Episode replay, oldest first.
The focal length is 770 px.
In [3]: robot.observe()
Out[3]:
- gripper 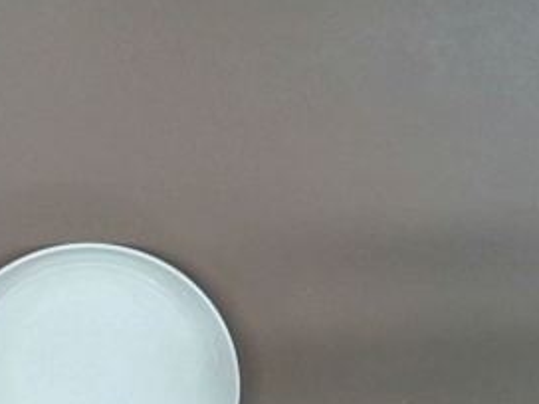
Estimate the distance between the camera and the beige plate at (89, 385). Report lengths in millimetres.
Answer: 504 millimetres.
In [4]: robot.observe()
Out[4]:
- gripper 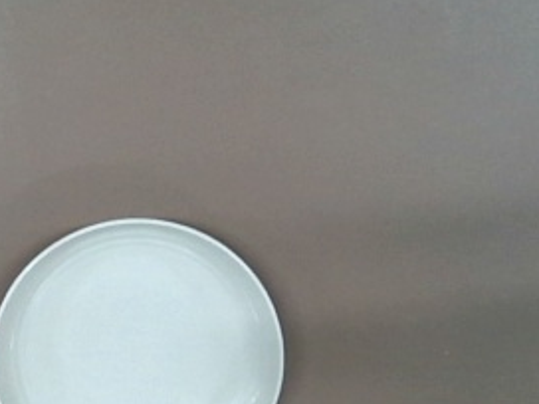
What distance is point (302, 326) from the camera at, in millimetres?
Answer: 544 millimetres.
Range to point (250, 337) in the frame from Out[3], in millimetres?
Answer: 523 millimetres.
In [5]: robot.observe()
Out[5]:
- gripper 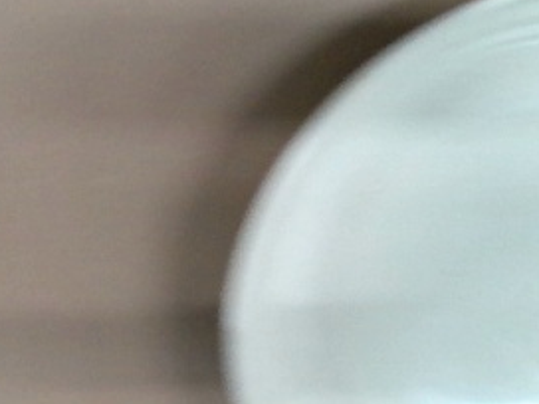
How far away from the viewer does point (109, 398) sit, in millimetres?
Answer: 254 millimetres.
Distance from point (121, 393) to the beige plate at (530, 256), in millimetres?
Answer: 140 millimetres.
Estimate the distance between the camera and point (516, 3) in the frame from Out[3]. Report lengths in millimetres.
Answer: 528 millimetres.
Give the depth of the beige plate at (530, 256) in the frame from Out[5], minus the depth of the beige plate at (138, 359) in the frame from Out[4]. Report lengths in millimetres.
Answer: -265 millimetres.
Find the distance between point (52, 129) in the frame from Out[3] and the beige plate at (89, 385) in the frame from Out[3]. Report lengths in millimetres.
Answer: 174 millimetres.
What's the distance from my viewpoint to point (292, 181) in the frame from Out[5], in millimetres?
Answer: 216 millimetres.
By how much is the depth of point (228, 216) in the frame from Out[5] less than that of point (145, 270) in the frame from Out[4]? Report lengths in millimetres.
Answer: 280 millimetres.
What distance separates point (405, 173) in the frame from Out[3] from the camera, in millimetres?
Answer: 529 millimetres.
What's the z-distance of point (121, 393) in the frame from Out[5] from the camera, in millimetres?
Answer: 253 millimetres.
